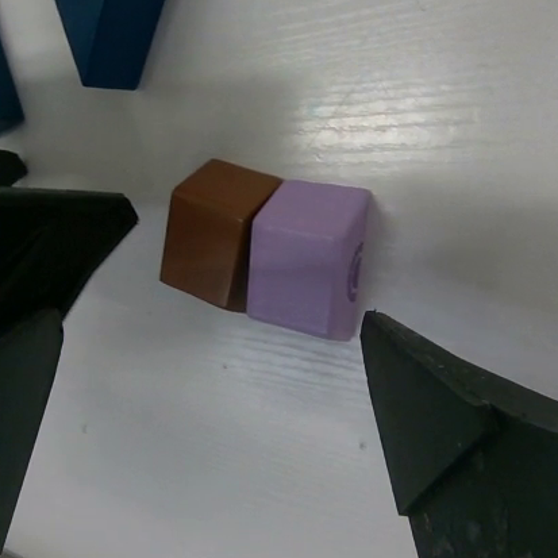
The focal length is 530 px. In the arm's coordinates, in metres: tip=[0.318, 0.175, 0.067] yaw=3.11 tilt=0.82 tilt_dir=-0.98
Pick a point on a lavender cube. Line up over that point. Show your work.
Lavender cube: pixel (308, 260)
Going straight down, the gripper lands at: (255, 299)
Offset right in the image ≈ 0.018 m
Offset up in the image ≈ 0.016 m
Image right, in the arm's axes = (cos(yaw), sin(yaw)) = (cos(3.11), sin(3.11)) = (-1.000, 0.032)
Image up, in the arm's axes = (-sin(yaw), cos(yaw)) = (-0.032, -1.000)
Move = offset right * image right + offset up * image up = 0.018 * (-1.000, 0.032) + 0.016 * (-0.032, -1.000) = (-0.019, -0.015) m
Target = tip + move = (0.318, 0.175) + (-0.019, -0.015) = (0.299, 0.160) m
Distance to move = sqrt((-0.019)^2 + (-0.015)^2) = 0.024 m
Lined up already (within 0.02 m)? 0.024 >= 0.02, so no
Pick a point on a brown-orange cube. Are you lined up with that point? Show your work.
Brown-orange cube: pixel (218, 234)
Going straight down, the gripper lands at: (255, 299)
Offset right in the image ≈ -0.014 m
Offset up in the image ≈ 0.021 m
Image right, in the arm's axes = (cos(yaw), sin(yaw)) = (cos(3.11), sin(3.11)) = (-1.000, 0.032)
Image up, in the arm's axes = (-sin(yaw), cos(yaw)) = (-0.032, -1.000)
Move = offset right * image right + offset up * image up = -0.014 * (-1.000, 0.032) + 0.021 * (-0.032, -1.000) = (0.013, -0.021) m
Target = tip + move = (0.318, 0.175) + (0.013, -0.021) = (0.331, 0.154) m
Distance to move = sqrt(0.013^2 + (-0.021)^2) = 0.025 m
Lined up (within 0.02 m)? 0.025 >= 0.02, so no
